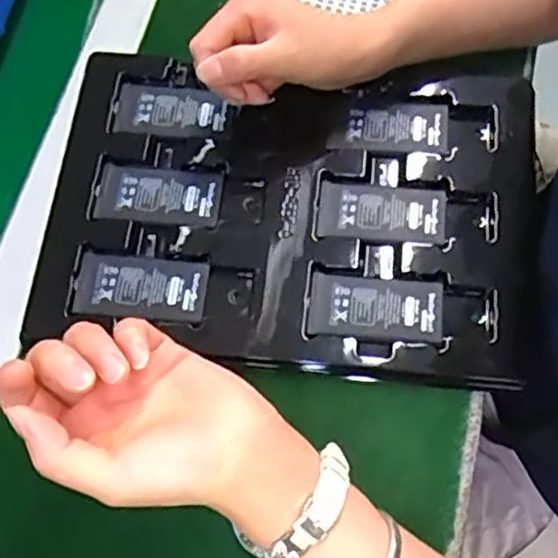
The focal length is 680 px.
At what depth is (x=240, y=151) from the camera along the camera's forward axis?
505mm

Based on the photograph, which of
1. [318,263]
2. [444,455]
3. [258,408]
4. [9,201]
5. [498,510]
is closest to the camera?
[258,408]

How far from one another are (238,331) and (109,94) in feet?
0.682

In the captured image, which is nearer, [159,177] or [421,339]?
[421,339]

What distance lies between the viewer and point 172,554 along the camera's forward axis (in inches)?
15.88

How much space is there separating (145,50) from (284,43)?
0.475 ft

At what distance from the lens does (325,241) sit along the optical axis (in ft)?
1.508

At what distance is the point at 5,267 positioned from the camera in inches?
18.67

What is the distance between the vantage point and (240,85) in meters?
0.440

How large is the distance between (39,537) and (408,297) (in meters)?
0.270

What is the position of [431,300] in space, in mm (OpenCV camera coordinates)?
(100, 14, 441)

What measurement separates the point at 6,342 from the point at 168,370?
15.7 centimetres

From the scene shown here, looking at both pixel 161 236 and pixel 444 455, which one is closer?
pixel 444 455

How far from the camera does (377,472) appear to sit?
1.337 ft

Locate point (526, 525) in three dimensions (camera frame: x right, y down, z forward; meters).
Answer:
(0.190, 0.189, 0.515)

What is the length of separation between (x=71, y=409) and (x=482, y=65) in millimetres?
383

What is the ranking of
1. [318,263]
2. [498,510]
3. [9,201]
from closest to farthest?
[318,263] → [498,510] → [9,201]

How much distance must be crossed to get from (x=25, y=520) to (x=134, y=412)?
0.437ft

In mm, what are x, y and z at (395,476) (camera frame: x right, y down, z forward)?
(70, 119, 406)

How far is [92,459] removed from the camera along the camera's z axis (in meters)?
0.298

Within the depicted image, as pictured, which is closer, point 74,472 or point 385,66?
point 74,472

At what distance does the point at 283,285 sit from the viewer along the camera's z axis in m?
0.451

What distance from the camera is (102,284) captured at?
45.9cm
